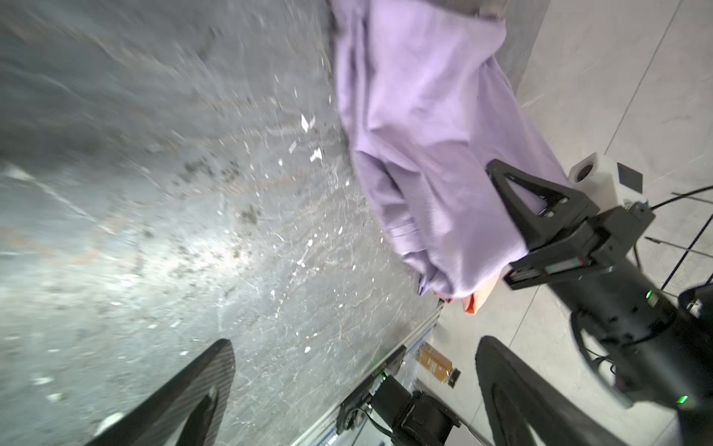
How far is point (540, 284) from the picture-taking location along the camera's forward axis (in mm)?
205

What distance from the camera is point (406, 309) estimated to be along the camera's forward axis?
1.565 ft

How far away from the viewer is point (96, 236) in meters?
0.11

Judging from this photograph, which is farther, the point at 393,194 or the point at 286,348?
the point at 286,348

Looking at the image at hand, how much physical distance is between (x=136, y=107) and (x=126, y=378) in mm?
142

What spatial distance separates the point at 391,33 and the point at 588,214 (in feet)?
0.63

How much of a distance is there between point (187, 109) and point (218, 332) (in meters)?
0.14

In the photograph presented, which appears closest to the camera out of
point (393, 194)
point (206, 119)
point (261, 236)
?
point (206, 119)

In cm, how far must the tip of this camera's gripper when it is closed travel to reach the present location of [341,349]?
26.6

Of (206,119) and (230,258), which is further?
(230,258)

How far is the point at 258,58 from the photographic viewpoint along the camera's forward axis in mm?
137

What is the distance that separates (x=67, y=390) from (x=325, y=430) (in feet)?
1.21

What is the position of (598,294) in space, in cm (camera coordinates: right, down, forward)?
(17.5, 5.4, 18.0)

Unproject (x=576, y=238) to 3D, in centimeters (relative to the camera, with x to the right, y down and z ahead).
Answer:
(14.9, 1.6, 16.8)

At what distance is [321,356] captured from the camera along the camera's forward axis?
301mm

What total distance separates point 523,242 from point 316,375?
270mm

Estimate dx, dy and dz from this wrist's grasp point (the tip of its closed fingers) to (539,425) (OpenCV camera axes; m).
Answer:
(0.048, 0.000, -0.029)

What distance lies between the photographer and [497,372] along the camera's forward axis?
0.270ft

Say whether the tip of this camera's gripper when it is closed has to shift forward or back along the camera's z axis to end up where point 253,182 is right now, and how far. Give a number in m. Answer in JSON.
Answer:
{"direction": "forward", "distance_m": 0.065}

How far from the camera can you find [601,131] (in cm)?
48.1

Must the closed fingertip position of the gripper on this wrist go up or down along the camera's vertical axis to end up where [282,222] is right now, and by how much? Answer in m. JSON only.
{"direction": "up", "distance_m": 0.045}

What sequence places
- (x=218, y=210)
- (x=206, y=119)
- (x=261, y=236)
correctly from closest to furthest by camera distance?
1. (x=206, y=119)
2. (x=218, y=210)
3. (x=261, y=236)

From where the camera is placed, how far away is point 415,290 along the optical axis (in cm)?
48.2

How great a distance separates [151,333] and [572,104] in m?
0.71

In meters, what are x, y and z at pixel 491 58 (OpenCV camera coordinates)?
(0.137, -0.147, 0.252)

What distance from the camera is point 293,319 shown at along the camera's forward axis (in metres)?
0.24

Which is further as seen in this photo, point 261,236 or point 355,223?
point 355,223
